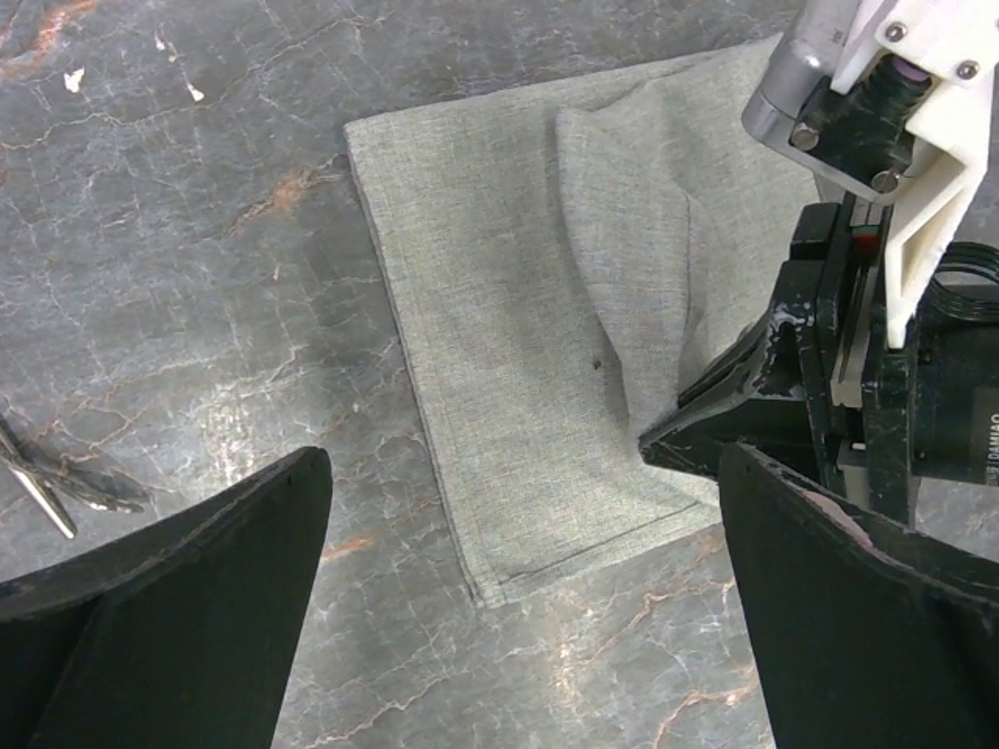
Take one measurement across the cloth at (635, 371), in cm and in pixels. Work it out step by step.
Real span ≈ 24.8 cm
Edges: (557, 82), (680, 535)
Span in the image = √((680 − 557)² + (535 − 82)²) = 469 px
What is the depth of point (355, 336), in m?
0.321
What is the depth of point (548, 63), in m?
0.341
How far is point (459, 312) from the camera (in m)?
0.333
